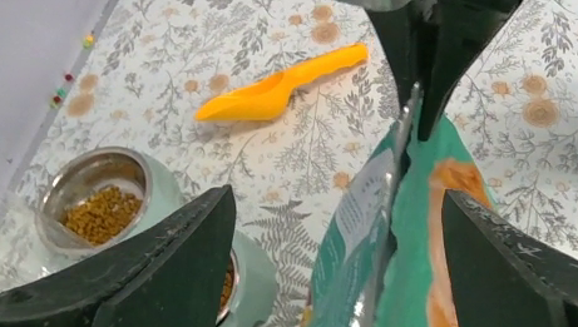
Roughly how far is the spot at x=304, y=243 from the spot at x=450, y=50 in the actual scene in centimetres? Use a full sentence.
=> The distance from the spot at x=304, y=243 to the spot at x=450, y=50 is 42.3 centimetres.
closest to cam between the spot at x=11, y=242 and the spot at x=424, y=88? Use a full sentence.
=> Checking the spot at x=11, y=242 against the spot at x=424, y=88, the one with less depth is the spot at x=424, y=88.
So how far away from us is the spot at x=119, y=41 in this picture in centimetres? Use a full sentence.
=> As far as I can tell, the spot at x=119, y=41 is 83.0 centimetres from the camera.
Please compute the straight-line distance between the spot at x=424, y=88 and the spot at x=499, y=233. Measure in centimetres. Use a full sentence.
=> A string stretched from the spot at x=424, y=88 to the spot at x=499, y=233 would measure 11.5 centimetres.
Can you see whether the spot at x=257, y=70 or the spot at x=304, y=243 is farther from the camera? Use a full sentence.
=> Seen from the camera, of the spot at x=257, y=70 and the spot at x=304, y=243 the further one is the spot at x=257, y=70.
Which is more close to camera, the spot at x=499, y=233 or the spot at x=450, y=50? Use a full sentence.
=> The nearer to the camera, of the spot at x=499, y=233 and the spot at x=450, y=50, is the spot at x=499, y=233.
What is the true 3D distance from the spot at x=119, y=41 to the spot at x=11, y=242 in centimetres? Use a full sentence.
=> The spot at x=119, y=41 and the spot at x=11, y=242 sit about 45.1 centimetres from each other.
